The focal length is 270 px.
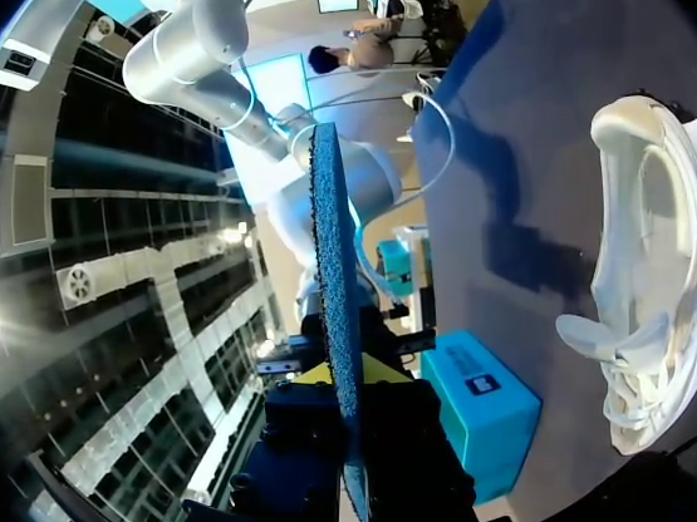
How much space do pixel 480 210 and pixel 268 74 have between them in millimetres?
1621

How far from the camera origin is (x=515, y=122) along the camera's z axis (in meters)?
0.298

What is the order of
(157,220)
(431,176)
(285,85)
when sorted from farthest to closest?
(157,220), (285,85), (431,176)

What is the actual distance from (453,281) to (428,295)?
1.095 meters

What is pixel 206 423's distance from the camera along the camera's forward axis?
4099 millimetres

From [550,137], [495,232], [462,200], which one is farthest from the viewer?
[462,200]

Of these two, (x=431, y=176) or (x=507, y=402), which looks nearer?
(x=507, y=402)

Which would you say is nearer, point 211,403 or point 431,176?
point 431,176

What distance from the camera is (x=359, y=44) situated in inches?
50.57

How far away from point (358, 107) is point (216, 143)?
17.878 feet

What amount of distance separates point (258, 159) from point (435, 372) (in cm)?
176.7

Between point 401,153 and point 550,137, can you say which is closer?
point 550,137

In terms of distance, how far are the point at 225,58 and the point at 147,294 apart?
489.5 cm

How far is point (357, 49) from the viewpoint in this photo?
4.308 ft

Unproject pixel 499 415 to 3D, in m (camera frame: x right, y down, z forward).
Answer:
(0.232, 0.243, 0.312)

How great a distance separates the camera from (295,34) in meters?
1.706

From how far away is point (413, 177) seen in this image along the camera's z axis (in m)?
2.110

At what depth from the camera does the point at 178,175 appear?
15.220 feet

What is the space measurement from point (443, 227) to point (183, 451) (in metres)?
5.520

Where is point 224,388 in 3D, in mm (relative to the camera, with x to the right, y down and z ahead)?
(-2777, 2857, 4981)

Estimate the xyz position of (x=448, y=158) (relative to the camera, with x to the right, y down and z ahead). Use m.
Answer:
(0.242, -0.246, 0.575)

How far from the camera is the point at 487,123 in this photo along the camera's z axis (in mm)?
379

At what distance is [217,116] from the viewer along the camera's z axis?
1.364ft
